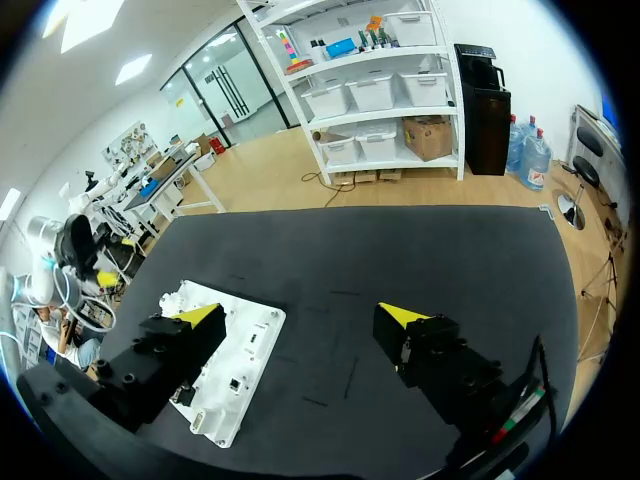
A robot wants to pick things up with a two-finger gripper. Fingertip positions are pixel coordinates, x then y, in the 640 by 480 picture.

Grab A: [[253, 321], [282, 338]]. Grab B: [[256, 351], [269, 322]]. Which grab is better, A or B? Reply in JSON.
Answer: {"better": "A", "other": "finger_hits_object"}

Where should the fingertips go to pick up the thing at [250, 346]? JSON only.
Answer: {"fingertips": [[261, 367], [262, 317]]}

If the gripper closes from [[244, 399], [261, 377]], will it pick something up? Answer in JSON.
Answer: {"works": false, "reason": "slips"}

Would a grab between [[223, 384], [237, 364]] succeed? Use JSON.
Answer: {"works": false, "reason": "misses"}

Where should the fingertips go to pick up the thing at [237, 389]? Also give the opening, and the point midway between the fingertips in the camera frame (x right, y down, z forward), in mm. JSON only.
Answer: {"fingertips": [[240, 405], [243, 368]], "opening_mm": 60, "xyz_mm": [-95, 216, 230]}

